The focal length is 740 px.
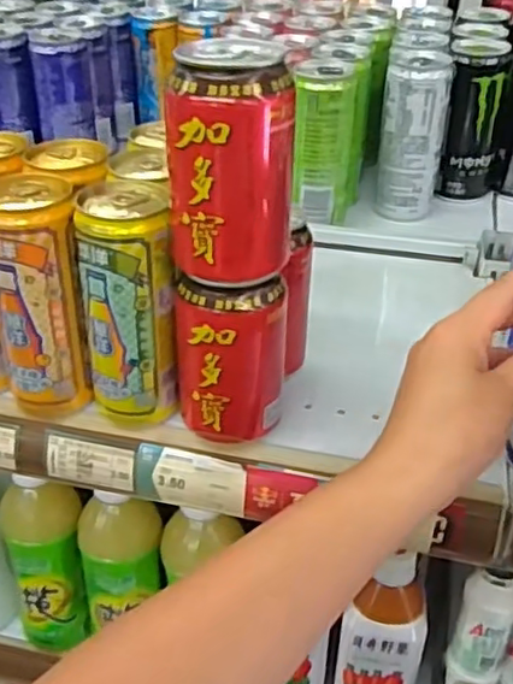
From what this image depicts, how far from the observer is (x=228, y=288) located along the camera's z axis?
16.09 inches

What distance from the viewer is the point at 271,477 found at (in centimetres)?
44.3

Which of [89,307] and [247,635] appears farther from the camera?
[89,307]

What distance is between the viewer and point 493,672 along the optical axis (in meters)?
0.521

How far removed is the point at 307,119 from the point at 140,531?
0.370 metres

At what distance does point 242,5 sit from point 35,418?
56.7 cm

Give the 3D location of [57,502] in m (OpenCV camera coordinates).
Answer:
(-0.154, 0.124, 0.565)

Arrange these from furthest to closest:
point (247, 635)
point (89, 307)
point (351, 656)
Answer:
point (351, 656) → point (89, 307) → point (247, 635)

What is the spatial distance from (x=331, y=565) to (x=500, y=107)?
548mm

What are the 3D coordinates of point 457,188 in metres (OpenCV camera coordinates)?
(0.199, -0.152, 0.750)

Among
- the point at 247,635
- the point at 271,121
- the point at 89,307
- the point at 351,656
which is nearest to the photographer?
the point at 247,635

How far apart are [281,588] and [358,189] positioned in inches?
20.07

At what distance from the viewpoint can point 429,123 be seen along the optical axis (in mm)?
669

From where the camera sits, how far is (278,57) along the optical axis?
357mm

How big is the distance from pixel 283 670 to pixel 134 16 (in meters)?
0.700

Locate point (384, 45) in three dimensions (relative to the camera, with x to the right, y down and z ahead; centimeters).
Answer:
(12.4, -28.8, 73.2)

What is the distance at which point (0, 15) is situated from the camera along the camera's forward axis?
2.582 ft

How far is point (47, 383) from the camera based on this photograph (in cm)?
45.7

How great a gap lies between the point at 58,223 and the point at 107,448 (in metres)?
0.143

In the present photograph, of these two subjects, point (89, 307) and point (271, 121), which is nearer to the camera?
point (271, 121)

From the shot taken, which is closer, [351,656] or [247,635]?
[247,635]

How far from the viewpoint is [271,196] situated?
385 millimetres

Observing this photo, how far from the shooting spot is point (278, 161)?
0.377m
